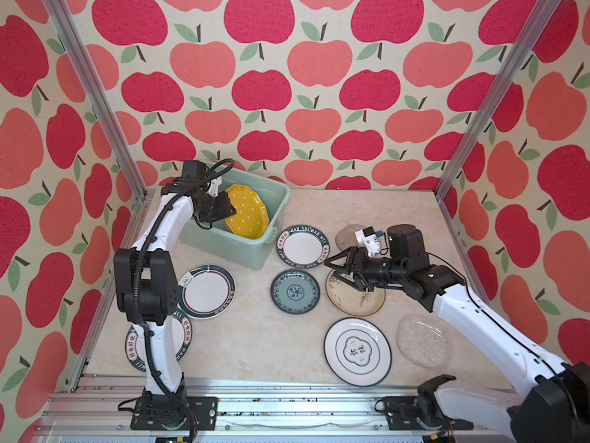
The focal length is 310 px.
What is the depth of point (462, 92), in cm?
96.6
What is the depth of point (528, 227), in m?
0.832
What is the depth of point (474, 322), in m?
0.499
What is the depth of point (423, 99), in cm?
98.8
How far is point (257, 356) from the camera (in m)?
0.845
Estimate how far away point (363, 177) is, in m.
1.227
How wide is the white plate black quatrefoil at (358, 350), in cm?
18.2
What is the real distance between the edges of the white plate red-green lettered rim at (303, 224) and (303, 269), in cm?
17.3
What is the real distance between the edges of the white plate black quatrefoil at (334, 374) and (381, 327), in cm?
18.2
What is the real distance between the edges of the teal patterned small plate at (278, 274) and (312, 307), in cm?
14.4
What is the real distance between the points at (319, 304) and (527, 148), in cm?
71.2
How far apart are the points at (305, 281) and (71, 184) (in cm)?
72.7
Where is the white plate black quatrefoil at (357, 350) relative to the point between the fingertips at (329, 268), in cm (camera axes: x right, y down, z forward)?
8.8, 23.2, 7.1
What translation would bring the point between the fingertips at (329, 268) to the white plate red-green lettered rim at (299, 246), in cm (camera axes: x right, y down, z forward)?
-5.2, -3.0, 29.9
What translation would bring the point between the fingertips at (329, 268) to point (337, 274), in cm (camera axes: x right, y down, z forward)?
2.2, 1.6, 1.1
